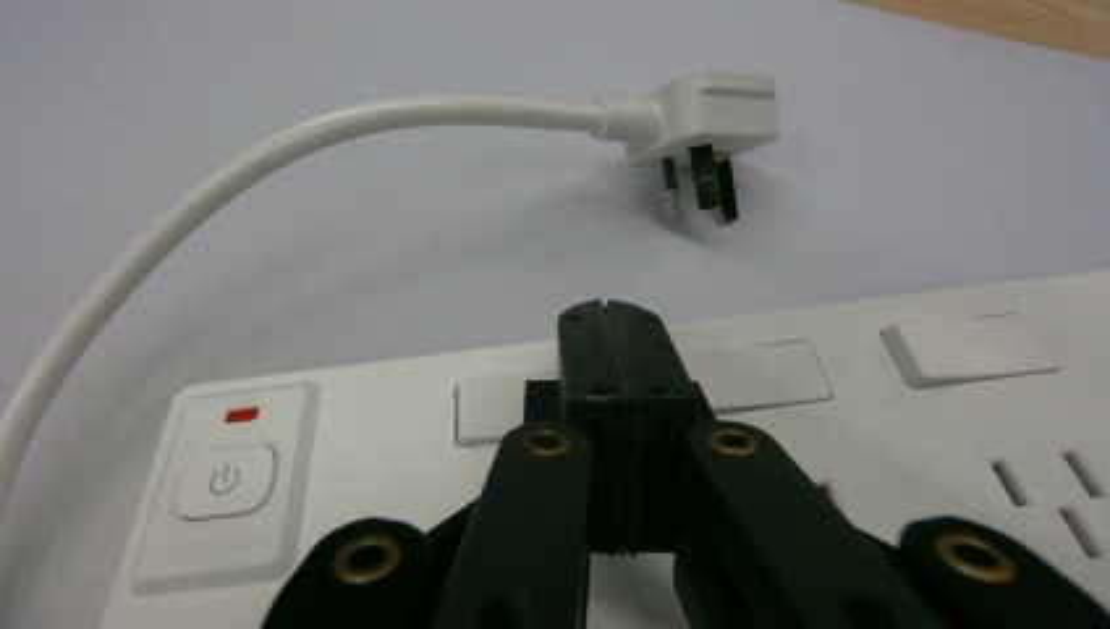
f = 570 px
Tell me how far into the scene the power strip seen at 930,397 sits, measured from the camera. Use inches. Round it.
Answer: 4in
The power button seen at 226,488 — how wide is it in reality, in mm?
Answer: 18mm
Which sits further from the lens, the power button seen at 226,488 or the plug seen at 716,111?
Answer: the plug
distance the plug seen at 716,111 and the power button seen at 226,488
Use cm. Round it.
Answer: 14cm
